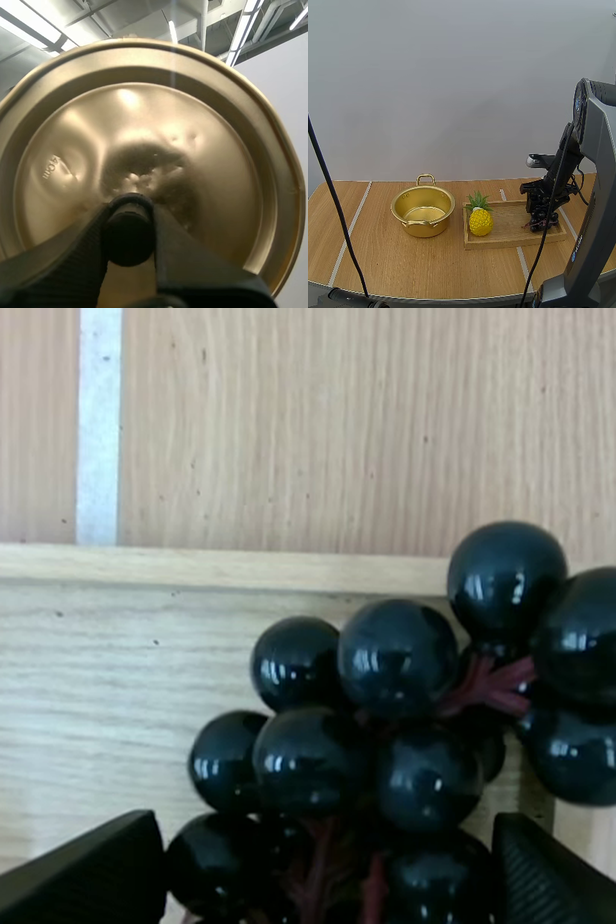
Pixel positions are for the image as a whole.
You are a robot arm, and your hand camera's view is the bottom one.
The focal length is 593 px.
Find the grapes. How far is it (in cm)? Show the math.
Pixel: (412, 749)
Edge pixels: (378, 779), (483, 779)
Size in pixels = 483 - 378 = 105 px
Real size ~ 1.8 cm
Depth = focal length * real size / size in pixels = 593 * 1.8 / 105 = 10.2 cm
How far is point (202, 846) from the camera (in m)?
0.107
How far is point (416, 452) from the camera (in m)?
0.146
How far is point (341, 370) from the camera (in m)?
0.147
